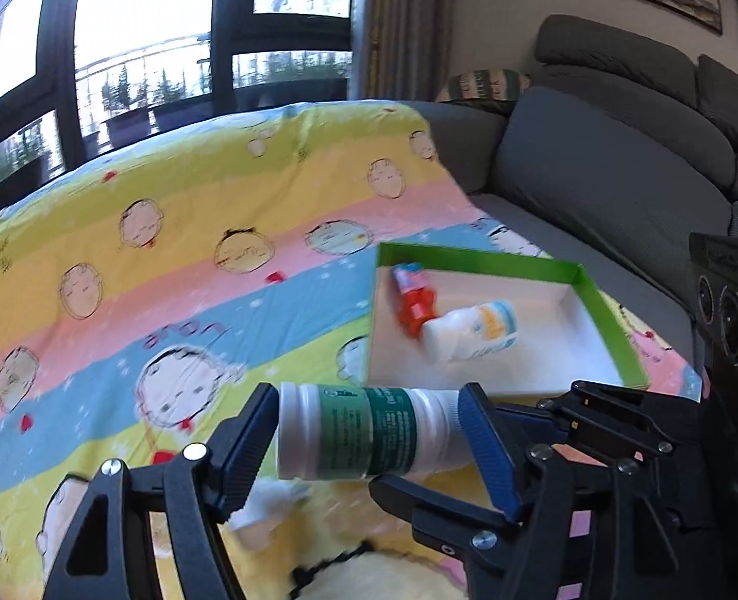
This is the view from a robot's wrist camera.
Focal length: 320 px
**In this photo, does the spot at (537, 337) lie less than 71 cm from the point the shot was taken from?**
yes

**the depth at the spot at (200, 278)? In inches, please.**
approximately 16.5 in

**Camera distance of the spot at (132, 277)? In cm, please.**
approximately 38.4 cm

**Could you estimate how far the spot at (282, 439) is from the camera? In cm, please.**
approximately 9.5 cm

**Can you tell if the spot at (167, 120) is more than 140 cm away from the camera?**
no

